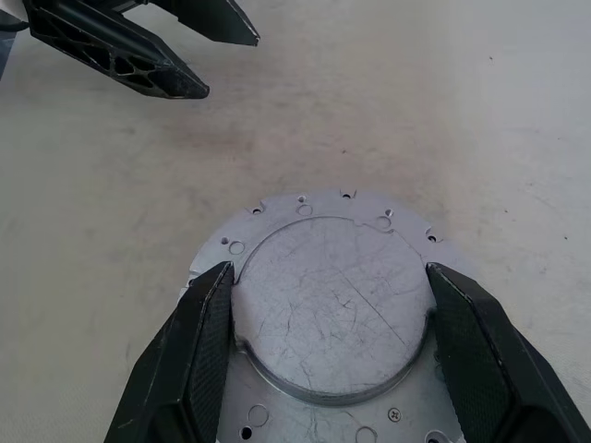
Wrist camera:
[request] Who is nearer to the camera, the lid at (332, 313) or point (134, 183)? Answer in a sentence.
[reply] Between point (134, 183) and the lid at (332, 313), the nearer to the camera turns out to be the lid at (332, 313).
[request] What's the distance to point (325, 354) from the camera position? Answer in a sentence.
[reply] Relative to the camera, point (325, 354) sits at a depth of 4 inches.
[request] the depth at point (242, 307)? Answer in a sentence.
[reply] From where the picture was taken, point (242, 307) is about 4 inches away.
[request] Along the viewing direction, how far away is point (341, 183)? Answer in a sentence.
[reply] Point (341, 183) sits 7 inches from the camera.
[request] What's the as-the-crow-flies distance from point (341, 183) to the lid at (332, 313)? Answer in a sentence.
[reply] Measured in 3D, the distance from point (341, 183) to the lid at (332, 313) is 3 inches.
